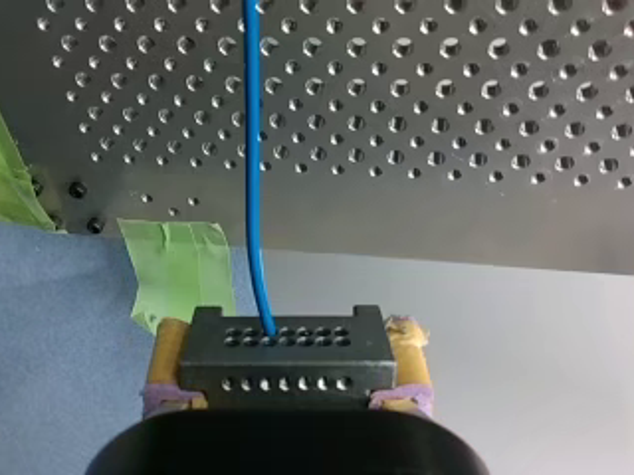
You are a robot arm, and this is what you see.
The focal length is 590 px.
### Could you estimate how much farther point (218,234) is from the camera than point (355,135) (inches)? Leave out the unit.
2.6

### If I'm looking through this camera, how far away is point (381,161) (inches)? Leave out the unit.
12.3

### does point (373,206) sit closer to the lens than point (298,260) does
yes

